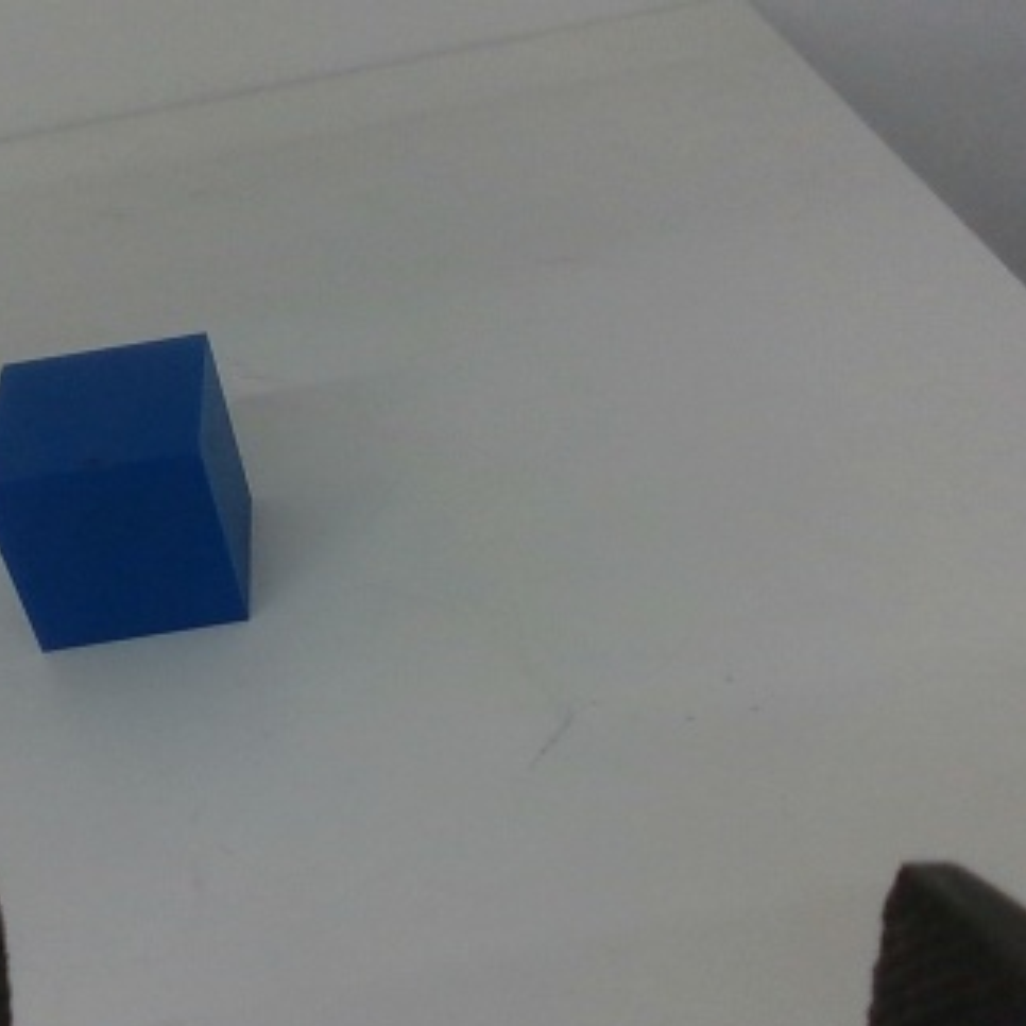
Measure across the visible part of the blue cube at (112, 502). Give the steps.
Real span ~ 6.7 cm
Edge pixels: (89, 354), (134, 634)
Span in the image = sqrt((134 - 89)**2 + (634 - 354)**2) = 284 px
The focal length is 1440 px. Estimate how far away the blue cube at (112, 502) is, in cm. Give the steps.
Distance = focal length * real span / span in the image = 1440 * 6.7 / 284 = 34.0 cm
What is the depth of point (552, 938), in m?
0.263
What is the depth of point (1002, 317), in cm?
39.3
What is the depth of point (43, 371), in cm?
34.4
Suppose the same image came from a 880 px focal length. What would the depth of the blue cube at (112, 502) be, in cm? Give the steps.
Distance = focal length * real span / span in the image = 880 * 6.7 / 284 = 20.8 cm
